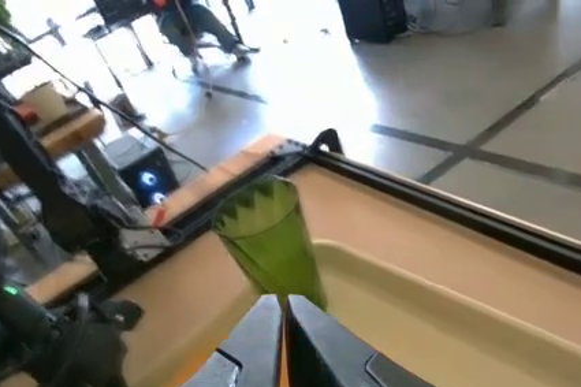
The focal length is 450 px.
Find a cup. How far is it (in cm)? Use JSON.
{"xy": [271, 238], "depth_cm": 41.9}
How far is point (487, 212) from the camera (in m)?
0.525
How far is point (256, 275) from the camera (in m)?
0.450
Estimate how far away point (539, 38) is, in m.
2.775
